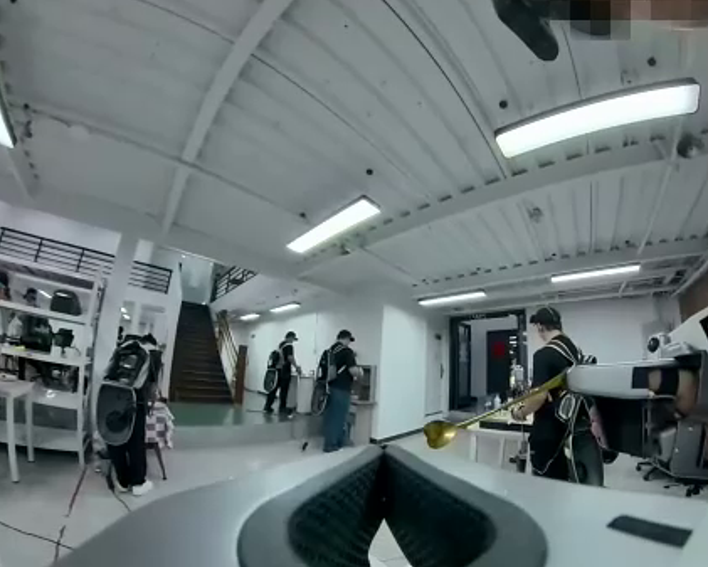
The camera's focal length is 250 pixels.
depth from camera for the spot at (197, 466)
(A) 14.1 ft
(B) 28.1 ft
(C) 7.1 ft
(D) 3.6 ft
C
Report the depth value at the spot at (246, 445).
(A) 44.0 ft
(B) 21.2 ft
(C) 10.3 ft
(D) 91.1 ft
C
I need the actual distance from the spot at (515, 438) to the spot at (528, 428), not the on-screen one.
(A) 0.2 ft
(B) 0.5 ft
B
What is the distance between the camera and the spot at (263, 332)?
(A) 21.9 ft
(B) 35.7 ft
A
